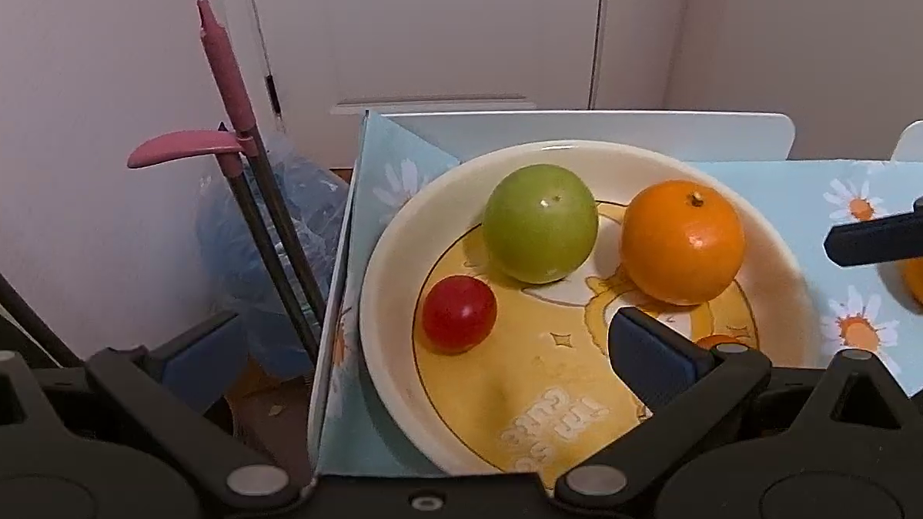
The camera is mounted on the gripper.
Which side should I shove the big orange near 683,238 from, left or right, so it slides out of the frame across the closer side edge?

Left.

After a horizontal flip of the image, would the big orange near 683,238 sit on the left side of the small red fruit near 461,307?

Yes.

